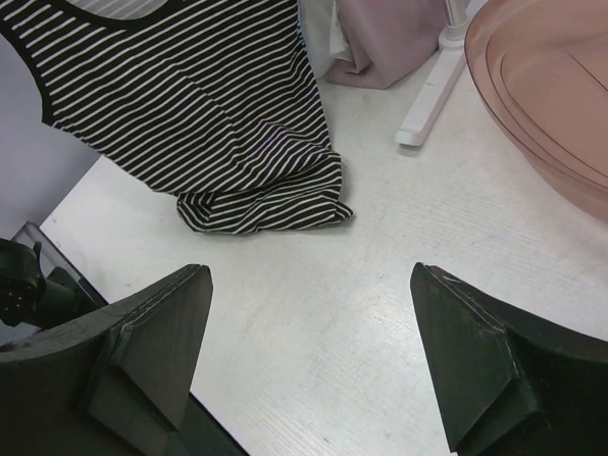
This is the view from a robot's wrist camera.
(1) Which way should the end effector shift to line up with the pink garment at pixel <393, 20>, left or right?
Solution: right
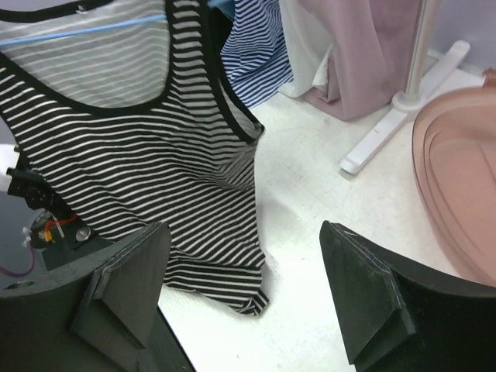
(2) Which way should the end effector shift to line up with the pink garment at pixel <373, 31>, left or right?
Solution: right
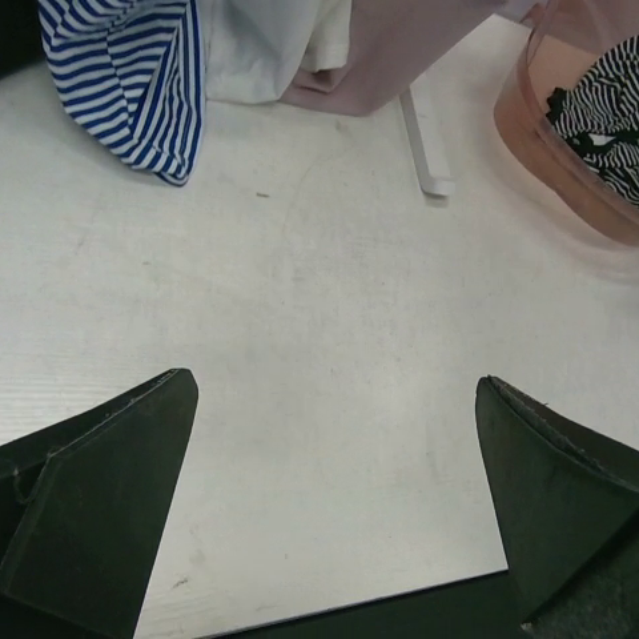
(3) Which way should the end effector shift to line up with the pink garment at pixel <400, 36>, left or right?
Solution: right
